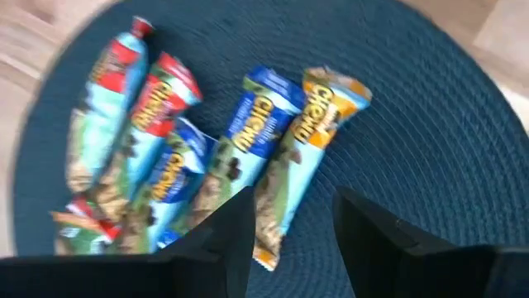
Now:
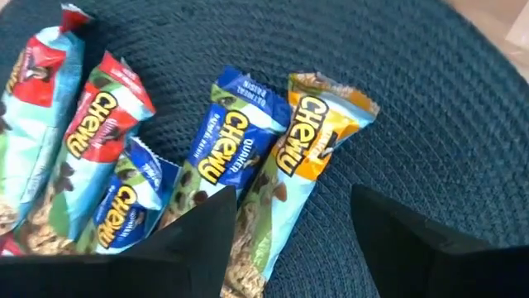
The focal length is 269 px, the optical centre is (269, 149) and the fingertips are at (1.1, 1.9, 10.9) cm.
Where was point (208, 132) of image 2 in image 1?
[241, 113]
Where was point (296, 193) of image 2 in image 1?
[309, 158]
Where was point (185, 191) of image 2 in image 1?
[222, 158]
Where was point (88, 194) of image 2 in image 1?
[146, 159]
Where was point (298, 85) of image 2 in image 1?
[311, 78]
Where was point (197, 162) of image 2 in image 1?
[232, 136]
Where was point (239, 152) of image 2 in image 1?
[265, 128]
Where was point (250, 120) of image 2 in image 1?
[274, 103]
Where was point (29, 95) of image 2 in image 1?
[109, 84]
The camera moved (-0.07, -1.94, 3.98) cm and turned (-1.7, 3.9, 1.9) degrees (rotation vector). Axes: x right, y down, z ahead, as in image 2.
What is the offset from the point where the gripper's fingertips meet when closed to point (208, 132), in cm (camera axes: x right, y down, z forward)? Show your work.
Same point in image 1: (241, 113)
Lens distortion: small
Without the rotation = (241, 113) rotated by (1.7, -3.9, -1.9) degrees = (221, 106)
Parallax in y = 106 − 132 = -26 px
Pixels from centre = 106 − 149 = -43 px
Depth = (focal length × move down − pixels from centre × move ahead) ÷ parallax = (269 × (-1.94) − (-43) × 3.98) ÷ (-26) = (-521.86 − (-171.14)) ÷ (-26) = -350.72 ÷ (-26) = 13.5 cm
Right of the camera = (x − centre x) × depth ÷ focal length = (208 − 269) × 13.5 ÷ 269 = -3.1 cm
Down from the camera = (y − centre y) × depth ÷ focal length = (132 − 149) × 13.5 ÷ 269 = -0.9 cm
Offset = (right, down, depth) − fingertips = (-3.1, -0.9, 13.5) − (1.1, 1.9, 10.9) = (-4.2, -2.8, 2.6) cm
Is that point where the fingertips would close? no
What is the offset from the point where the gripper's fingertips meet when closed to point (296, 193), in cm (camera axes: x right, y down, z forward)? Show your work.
Same point in image 1: (309, 158)
Lens distortion: small
Without the rotation = (309, 158) rotated by (1.7, -3.9, -1.9) degrees = (291, 149)
Parallax in y = 149 − 193 = -44 px
Pixels from centre = 149 − 149 = 0 px
Depth = (focal length × move down − pixels from centre × move ahead) ÷ parallax = (269 × (-1.94) − 0 × 3.98) ÷ (-44) = (-521.86 − 0) ÷ (-44) = -521.86 ÷ (-44) = 11.9 cm
Right of the camera = (x − centre x) × depth ÷ focal length = (296 − 269) × 11.9 ÷ 269 = 1.2 cm
Down from the camera = (y − centre y) × depth ÷ focal length = (193 − 149) × 11.9 ÷ 269 = 1.9 cm
Offset = (right, down, depth) − fingertips = (1.2, 1.9, 11.9) − (1.1, 1.9, 10.9) = (0.1, 0.0, 1.0) cm
Is that point where the fingertips would close? maybe
